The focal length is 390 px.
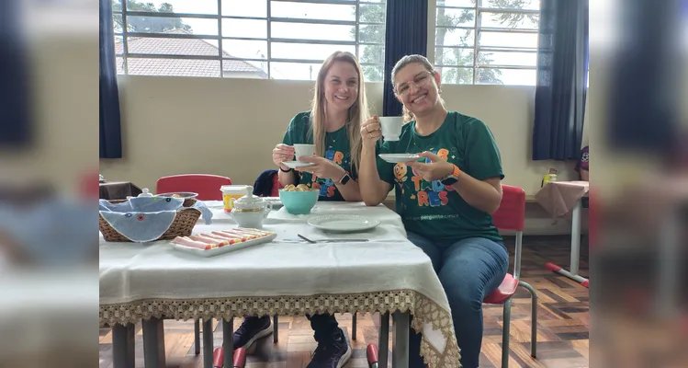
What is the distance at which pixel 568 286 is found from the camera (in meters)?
2.61

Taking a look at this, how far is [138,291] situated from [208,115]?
288cm

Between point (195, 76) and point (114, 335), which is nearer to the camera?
point (114, 335)

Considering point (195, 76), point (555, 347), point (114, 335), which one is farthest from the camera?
point (195, 76)

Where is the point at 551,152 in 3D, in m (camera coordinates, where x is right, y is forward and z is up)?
(1.94, 3.65, 0.30)

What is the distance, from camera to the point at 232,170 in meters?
3.45

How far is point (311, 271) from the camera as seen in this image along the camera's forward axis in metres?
0.75

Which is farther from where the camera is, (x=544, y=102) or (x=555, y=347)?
(x=544, y=102)

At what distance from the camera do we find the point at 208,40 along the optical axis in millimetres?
3441

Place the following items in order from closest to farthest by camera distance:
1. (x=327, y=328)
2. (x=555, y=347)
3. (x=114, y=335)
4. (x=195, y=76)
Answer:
(x=114, y=335)
(x=327, y=328)
(x=555, y=347)
(x=195, y=76)

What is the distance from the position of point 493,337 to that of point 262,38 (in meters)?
2.98

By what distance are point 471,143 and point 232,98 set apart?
2.50m

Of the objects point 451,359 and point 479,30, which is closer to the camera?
point 451,359

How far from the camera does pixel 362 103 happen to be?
1.86 metres

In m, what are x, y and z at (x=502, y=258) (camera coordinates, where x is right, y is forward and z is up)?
(0.52, 1.28, -0.25)

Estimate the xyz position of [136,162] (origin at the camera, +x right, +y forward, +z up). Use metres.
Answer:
(-1.76, 3.31, 0.18)

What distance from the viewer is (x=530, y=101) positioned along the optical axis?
12.2 feet

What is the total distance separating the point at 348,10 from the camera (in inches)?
140

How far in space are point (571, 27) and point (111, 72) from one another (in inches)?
154

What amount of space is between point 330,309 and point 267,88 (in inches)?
116

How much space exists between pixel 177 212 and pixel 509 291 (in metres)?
1.06

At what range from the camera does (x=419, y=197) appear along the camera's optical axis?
145 centimetres

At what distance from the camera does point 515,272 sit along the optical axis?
1677 mm
